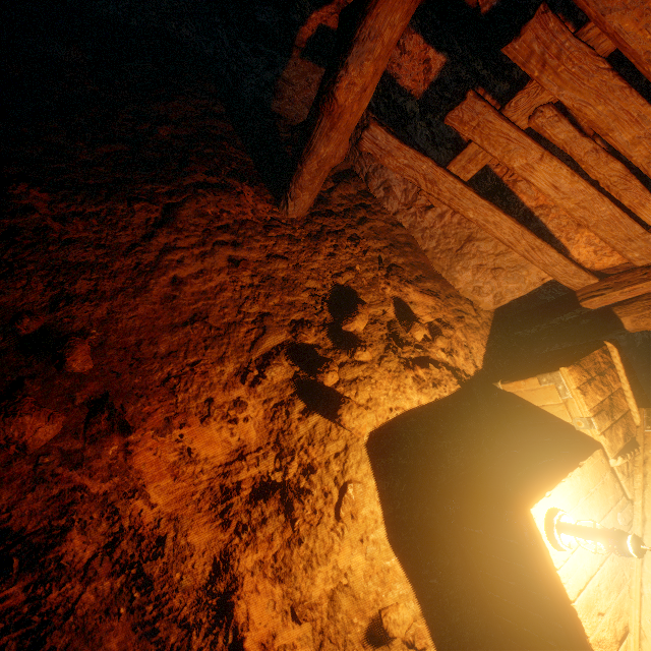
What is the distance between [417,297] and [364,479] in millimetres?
1924

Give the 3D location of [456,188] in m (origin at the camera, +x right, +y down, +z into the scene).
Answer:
(1.10, -1.16, 2.75)

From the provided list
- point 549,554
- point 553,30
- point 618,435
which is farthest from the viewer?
point 618,435

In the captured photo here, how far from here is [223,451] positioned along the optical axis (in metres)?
2.36

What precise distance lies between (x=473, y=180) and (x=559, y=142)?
3.10 feet

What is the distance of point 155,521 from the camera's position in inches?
81.4

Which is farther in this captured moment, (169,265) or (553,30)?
(169,265)

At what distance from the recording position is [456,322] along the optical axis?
357cm

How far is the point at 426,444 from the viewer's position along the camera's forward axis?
9.45 ft

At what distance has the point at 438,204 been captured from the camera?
9.89 feet

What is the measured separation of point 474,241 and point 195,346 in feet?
9.58

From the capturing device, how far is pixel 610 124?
6.81ft

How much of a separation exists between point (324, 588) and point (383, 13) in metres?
3.53

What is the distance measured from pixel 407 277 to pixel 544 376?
62.9 inches

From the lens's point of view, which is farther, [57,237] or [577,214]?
[577,214]

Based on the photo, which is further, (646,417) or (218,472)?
(646,417)

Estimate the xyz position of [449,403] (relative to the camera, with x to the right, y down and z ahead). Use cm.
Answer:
(116, 73, 306)

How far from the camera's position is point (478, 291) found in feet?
12.0

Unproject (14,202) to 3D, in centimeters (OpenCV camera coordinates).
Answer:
(-205, -81, 215)

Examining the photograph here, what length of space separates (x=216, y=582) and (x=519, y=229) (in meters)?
3.56

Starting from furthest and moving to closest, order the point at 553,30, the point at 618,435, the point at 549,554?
the point at 618,435
the point at 549,554
the point at 553,30

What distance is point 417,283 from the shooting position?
11.8 feet

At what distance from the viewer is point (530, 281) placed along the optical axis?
3404mm
